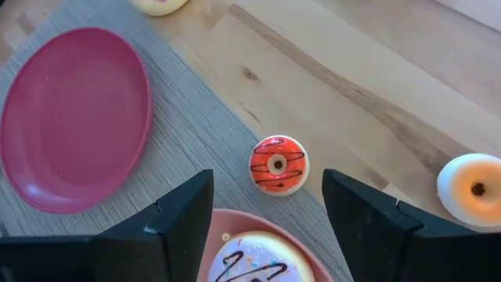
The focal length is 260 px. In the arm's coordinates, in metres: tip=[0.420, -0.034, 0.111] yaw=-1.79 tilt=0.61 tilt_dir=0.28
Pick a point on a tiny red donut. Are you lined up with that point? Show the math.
Tiny red donut: at (275, 165)
Going straight down, the gripper lands at: (303, 183)
Offset right in the image: about -0.022 m
Offset up in the image: about 0.015 m
Image right, in the arm's axes = (cos(yaw), sin(yaw)) = (cos(-1.79), sin(-1.79)) = (-0.217, -0.976)
Image up, in the arm's axes = (-sin(yaw), cos(yaw)) = (0.976, -0.217)
Move = offset right * image right + offset up * image up = -0.022 * (-0.217, -0.976) + 0.015 * (0.976, -0.217) = (0.019, 0.018) m
Target = tip + move = (0.420, -0.034) + (0.019, 0.018) = (0.439, -0.016) m
Length of the move = sqrt(0.019^2 + 0.018^2) = 0.026 m
Lined up (within 0.02 m)? 0.026 >= 0.02, so no
